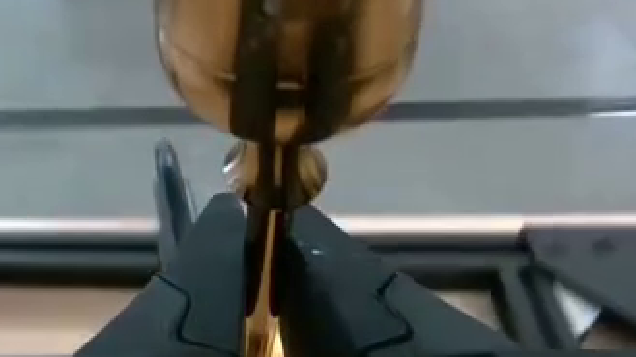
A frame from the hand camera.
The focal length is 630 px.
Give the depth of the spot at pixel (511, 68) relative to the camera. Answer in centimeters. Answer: Roughly 179.3 centimeters.
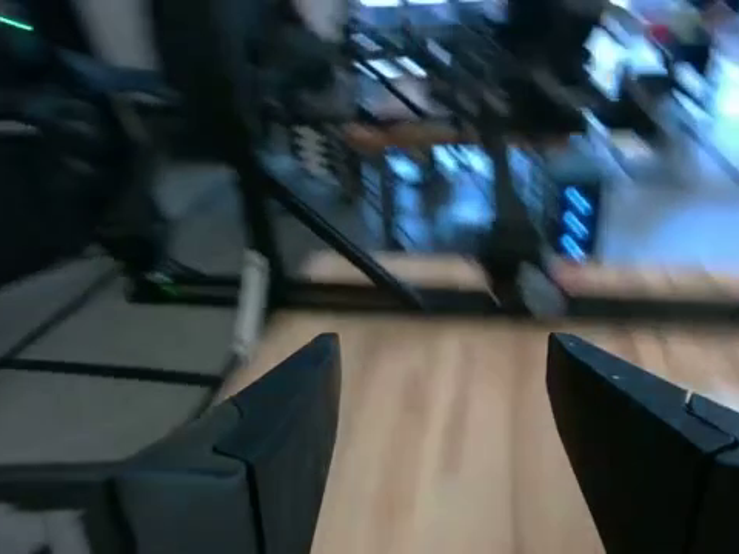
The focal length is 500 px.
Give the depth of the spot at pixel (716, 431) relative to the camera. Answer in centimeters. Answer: Roughly 6.2 centimeters.
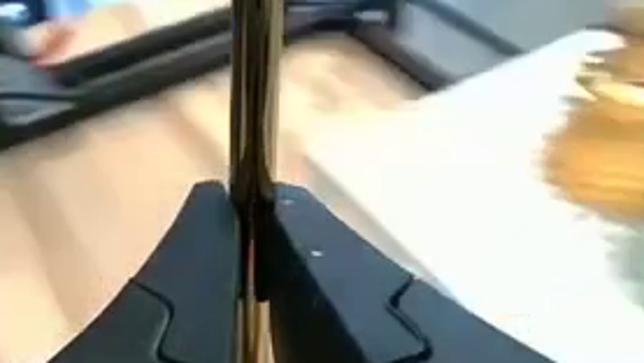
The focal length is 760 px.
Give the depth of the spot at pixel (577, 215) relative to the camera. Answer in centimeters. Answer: Roughly 38.6 centimeters.
